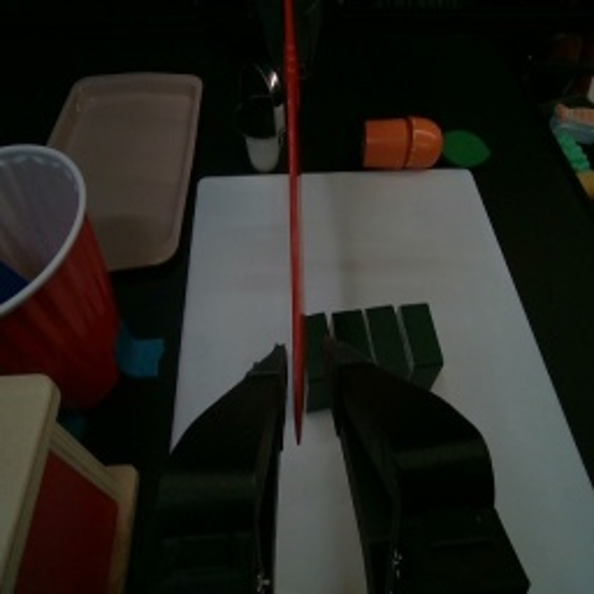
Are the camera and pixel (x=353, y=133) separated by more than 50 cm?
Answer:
No
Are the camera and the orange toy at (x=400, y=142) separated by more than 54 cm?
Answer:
No
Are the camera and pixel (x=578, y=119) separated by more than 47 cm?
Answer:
Yes
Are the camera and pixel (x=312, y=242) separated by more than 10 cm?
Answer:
Yes
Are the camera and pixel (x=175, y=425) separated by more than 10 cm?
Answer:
Yes
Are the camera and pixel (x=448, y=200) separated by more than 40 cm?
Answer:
No
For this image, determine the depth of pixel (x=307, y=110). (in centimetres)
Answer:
40.2
